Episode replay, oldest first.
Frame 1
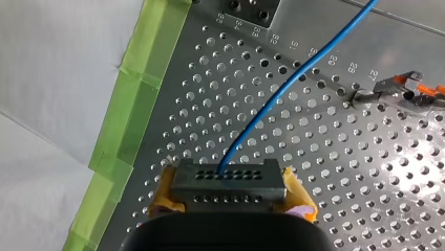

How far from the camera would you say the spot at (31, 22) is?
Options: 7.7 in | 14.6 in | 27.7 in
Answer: 14.6 in
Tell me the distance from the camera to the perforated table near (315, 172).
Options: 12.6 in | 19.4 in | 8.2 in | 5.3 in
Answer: 12.6 in
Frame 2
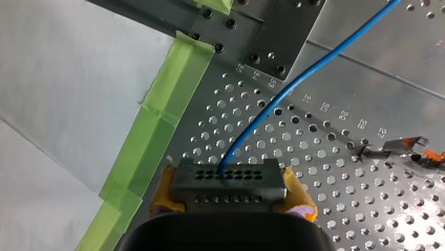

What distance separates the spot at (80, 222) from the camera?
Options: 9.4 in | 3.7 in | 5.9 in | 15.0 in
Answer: 15.0 in
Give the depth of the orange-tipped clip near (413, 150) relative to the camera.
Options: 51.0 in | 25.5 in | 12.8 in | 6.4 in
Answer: 6.4 in
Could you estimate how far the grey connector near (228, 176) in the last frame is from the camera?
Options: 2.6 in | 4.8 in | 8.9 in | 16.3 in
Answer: 4.8 in
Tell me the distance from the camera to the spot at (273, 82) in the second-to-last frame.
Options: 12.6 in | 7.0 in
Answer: 12.6 in
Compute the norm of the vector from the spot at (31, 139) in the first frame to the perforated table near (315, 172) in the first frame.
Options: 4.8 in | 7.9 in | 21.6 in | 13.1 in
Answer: 13.1 in
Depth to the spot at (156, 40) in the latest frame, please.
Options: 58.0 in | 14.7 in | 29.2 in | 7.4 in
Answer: 14.7 in
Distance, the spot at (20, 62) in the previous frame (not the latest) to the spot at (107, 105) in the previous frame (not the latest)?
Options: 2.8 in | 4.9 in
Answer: 4.9 in
